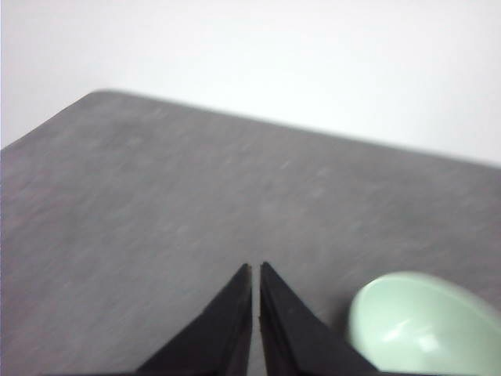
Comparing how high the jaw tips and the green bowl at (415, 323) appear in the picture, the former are higher.
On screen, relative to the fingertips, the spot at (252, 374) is lower.
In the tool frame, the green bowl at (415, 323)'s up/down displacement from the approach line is 0.15 m down.
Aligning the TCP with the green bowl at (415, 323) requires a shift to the right.
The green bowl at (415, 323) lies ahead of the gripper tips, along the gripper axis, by 0.15 m.
